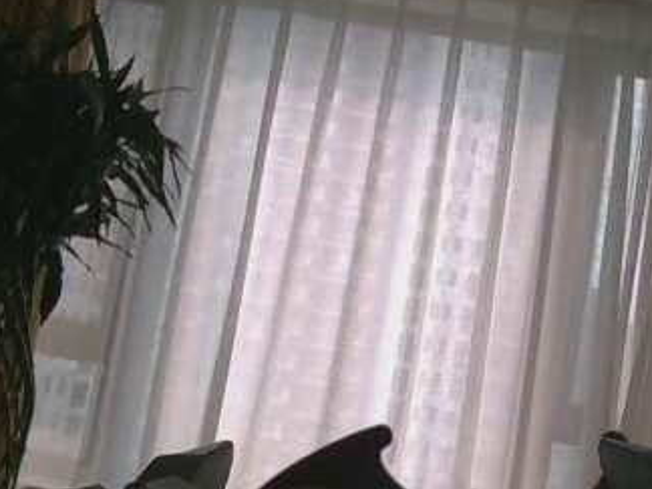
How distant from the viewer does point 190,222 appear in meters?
2.57

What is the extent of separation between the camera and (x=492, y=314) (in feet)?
8.04

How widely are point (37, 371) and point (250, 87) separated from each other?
113.3 cm

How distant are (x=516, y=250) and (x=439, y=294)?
0.28 meters

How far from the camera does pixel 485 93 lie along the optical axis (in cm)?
256.5

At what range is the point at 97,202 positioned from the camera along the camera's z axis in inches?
75.59

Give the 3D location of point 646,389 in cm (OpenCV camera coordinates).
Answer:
(98.6, 44.5, 236.2)

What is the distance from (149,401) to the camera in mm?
2503

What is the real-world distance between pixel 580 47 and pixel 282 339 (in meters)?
1.35

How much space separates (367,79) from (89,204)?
105.8 centimetres

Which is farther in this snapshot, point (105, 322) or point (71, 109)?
point (105, 322)

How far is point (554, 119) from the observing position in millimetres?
2535

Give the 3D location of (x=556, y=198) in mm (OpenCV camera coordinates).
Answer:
(735, -147, 2494)

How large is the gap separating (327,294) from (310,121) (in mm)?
566

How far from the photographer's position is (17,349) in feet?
6.11

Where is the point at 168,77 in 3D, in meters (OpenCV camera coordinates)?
(-0.516, -0.548, 2.670)

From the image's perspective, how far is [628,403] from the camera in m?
2.37

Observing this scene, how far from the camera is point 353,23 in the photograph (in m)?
2.64

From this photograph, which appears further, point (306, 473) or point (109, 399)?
point (109, 399)

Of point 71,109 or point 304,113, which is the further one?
point 304,113

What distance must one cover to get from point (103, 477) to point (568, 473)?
55.78 inches
